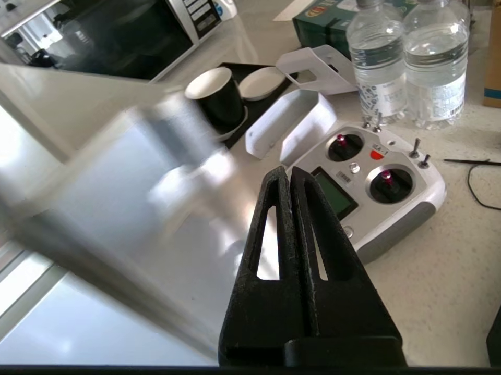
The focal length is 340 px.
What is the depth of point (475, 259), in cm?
34.7
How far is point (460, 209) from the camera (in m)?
0.385
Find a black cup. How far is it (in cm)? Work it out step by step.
Pixel: (213, 90)
Opposite edges: (204, 113), (237, 84)
Apparent span = √((237 - 204)² + (113 - 84)²) = 44 px
Actual span ≈ 7.9 cm
Depth = focal length × actual span / apparent span = 340 × 7.9 / 44 = 61.0 cm
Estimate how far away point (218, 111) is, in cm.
60.6
